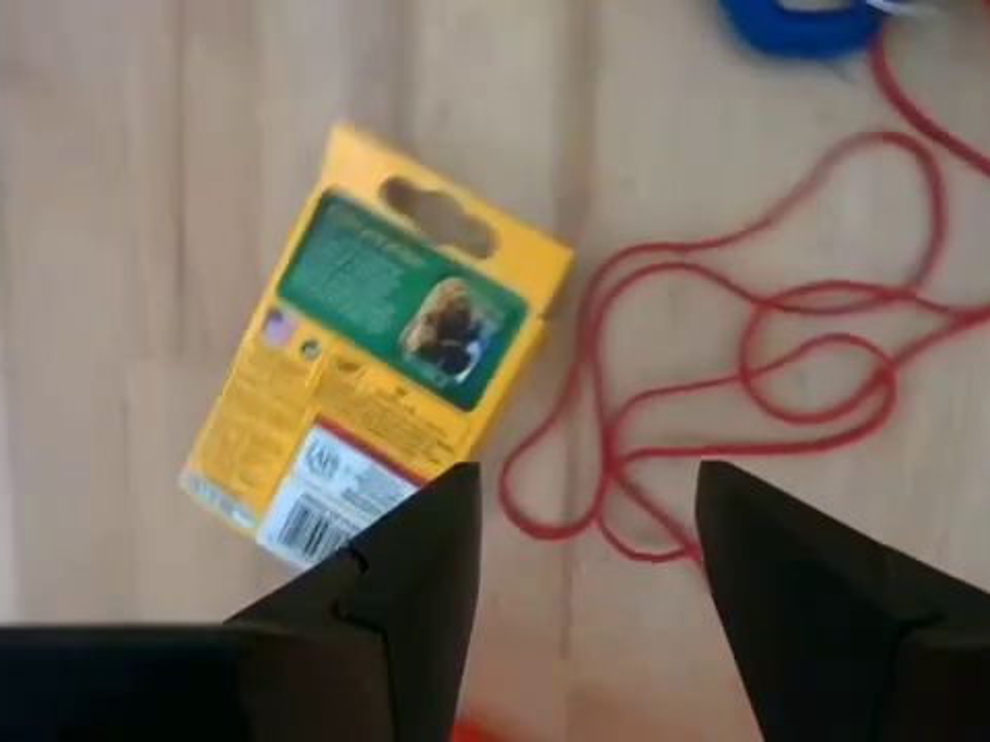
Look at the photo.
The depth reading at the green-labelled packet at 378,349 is 0.17 m.
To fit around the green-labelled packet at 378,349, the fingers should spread 0.07 m.
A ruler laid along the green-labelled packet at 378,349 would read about 0.11 m.
